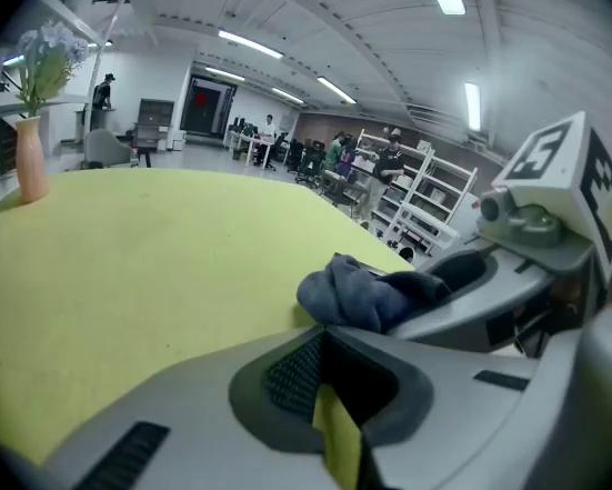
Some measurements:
- Let me know whether the spot at pixel (280, 241) is farther from the camera than 50 cm.
- no
- Determine whether the spot at pixel (306, 109) is located at a distance greater than 260 cm from the camera.
- yes
- quick q: the spot at pixel (274, 193) under 90 cm from the cam?
- yes
- Find out if the spot at pixel (300, 99) is farther than 300 cm from the camera
- yes
- What depth would a depth sensor at the camera report for the spot at pixel (202, 176)?
- around 35.0 cm
- I need the actual distance from the spot at pixel (220, 129) to the spot at pixel (306, 109), not the on-screen one.
- around 321.9 cm
- I wonder if the spot at pixel (272, 301) is further away from the camera than the spot at pixel (220, 129).
- no
